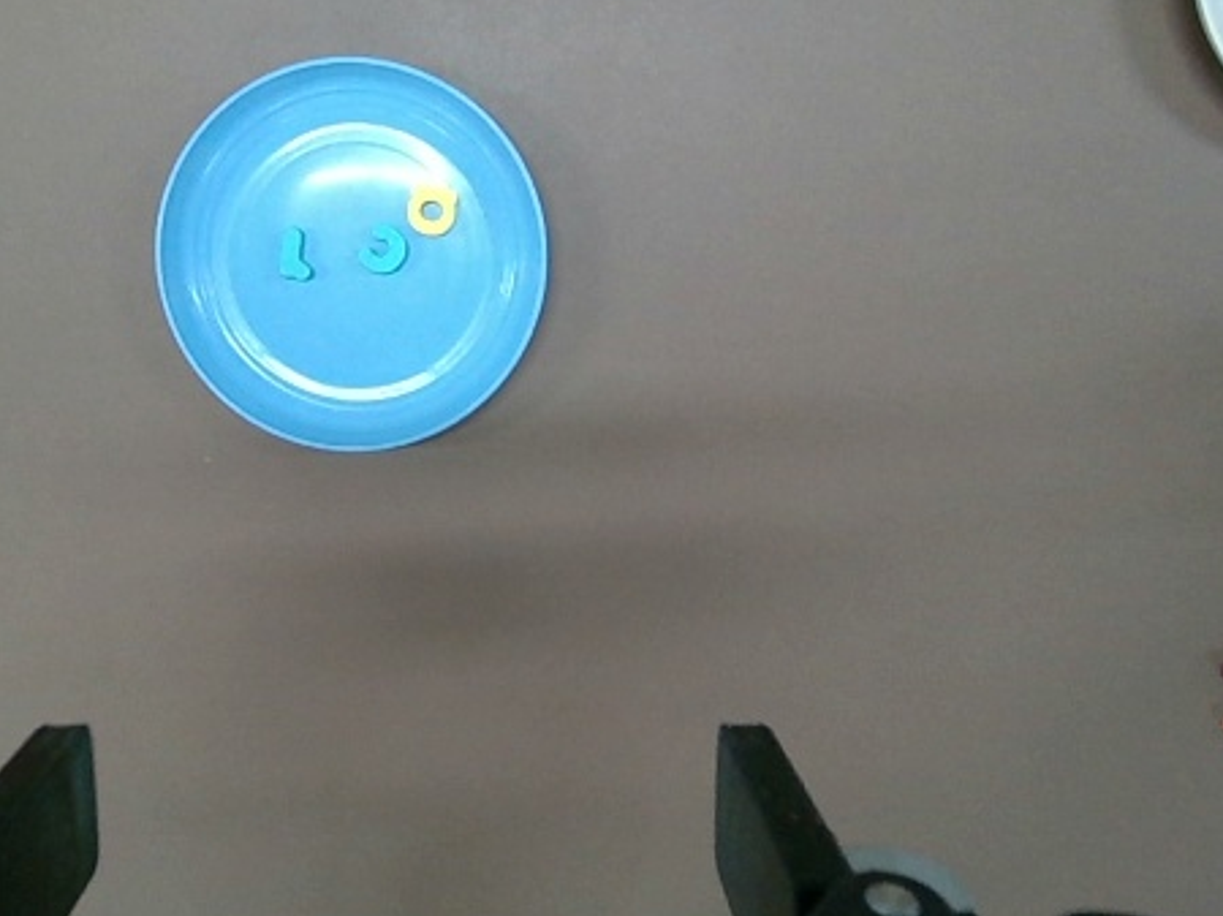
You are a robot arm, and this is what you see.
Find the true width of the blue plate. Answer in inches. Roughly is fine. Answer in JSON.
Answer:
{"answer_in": 8}
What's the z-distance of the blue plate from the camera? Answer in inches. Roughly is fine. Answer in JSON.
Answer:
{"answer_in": 21}
